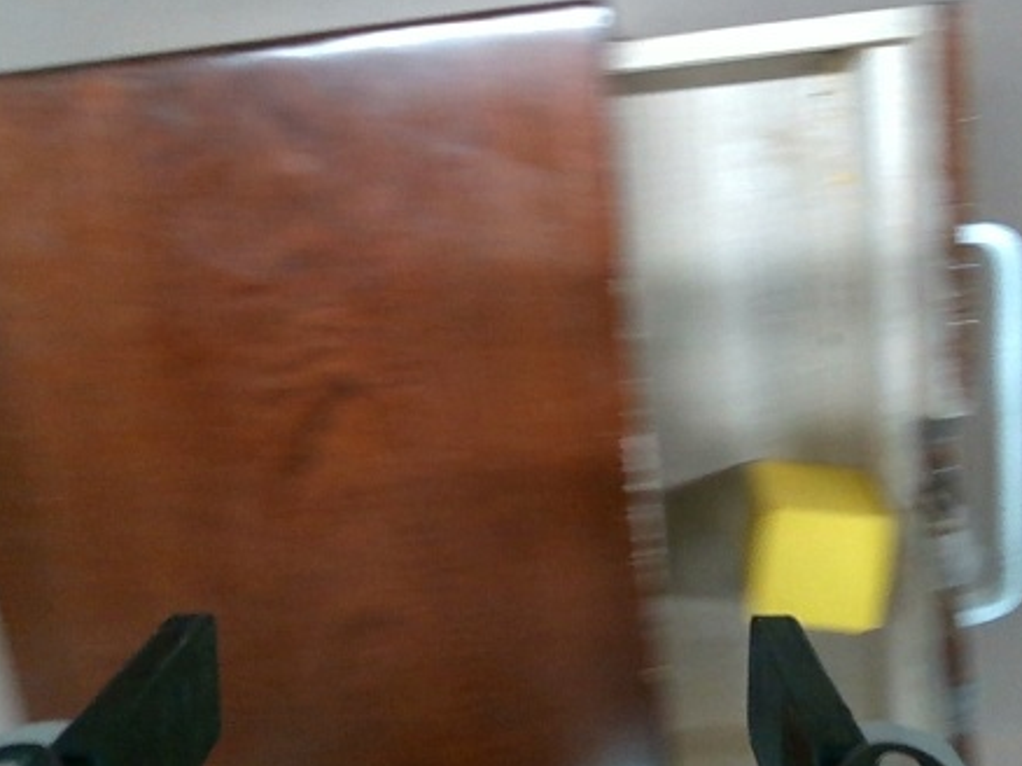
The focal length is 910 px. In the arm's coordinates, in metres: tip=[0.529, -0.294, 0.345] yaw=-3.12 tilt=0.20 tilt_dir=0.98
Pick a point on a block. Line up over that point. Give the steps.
Block: at (820, 542)
Going straight down, the gripper lands at: (558, 378)
Gap right in the picture ~ 0.092 m
Gap up in the picture ~ -0.069 m
Picture right, in the arm's axes = (cos(yaw), sin(yaw)) = (cos(-3.12), sin(-3.12)) = (-1.000, -0.022)
Picture up, in the arm's axes = (-sin(yaw), cos(yaw)) = (0.022, -1.000)
Move = gap right * picture right + gap up * picture up = 0.092 * (-1.000, -0.022) + (-0.069) * (0.022, -1.000) = (-0.094, 0.067) m
Goal = tip + move = (0.529, -0.294) + (-0.094, 0.067) = (0.435, -0.227) m
Distance to move = sqrt((-0.094)**2 + 0.067**2) = 0.115 m
Lined up to begin with (within 0.02 m)? 0.115 >= 0.02, so no
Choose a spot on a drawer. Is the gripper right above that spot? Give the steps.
Drawer: at (768, 237)
Going straight down, the gripper lands at: (558, 378)
Gap right in the picture ~ 0.077 m
Gap up in the picture ~ 0.031 m
Picture right, in the arm's axes = (cos(yaw), sin(yaw)) = (cos(-3.12), sin(-3.12)) = (-1.000, -0.022)
Picture up, in the arm's axes = (-sin(yaw), cos(yaw)) = (0.022, -1.000)
Move = gap right * picture right + gap up * picture up = 0.077 * (-1.000, -0.022) + 0.031 * (0.022, -1.000) = (-0.076, -0.033) m
Goal = tip + move = (0.529, -0.294) + (-0.076, -0.033) = (0.453, -0.327) m
Distance to move = sqrt((-0.076)**2 + (-0.033)**2) = 0.083 m
Lined up (within 0.02 m)? 0.083 >= 0.02, so no
